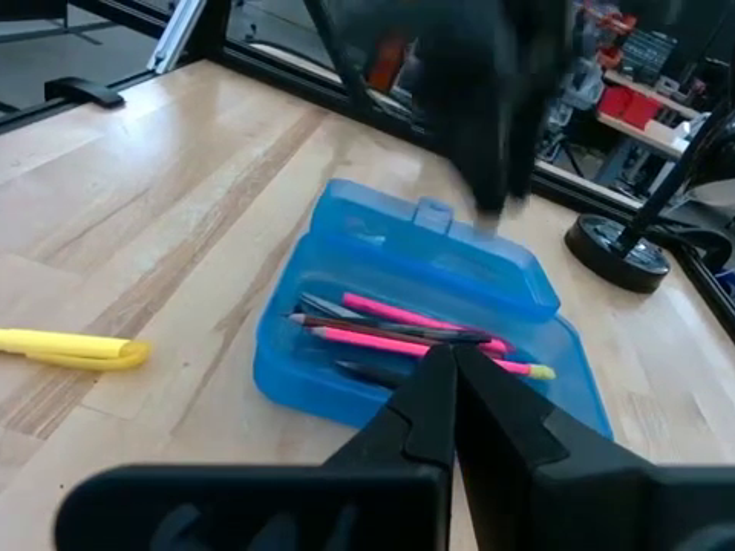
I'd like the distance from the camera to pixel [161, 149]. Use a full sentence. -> Pixel [161, 149] has a depth from the camera of 445 millimetres.
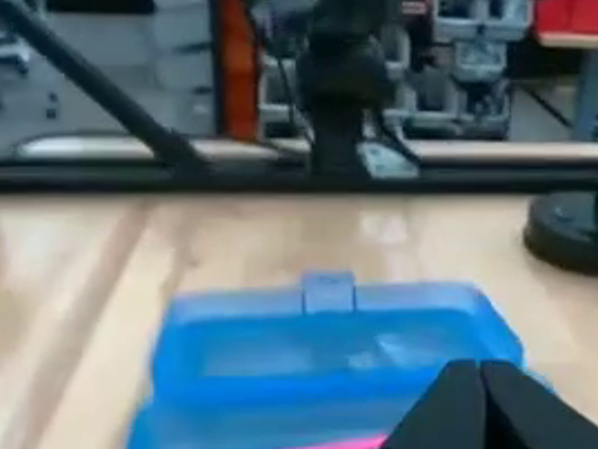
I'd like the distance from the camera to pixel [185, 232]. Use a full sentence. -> Pixel [185, 232] has a depth from the camera of 643 millimetres.
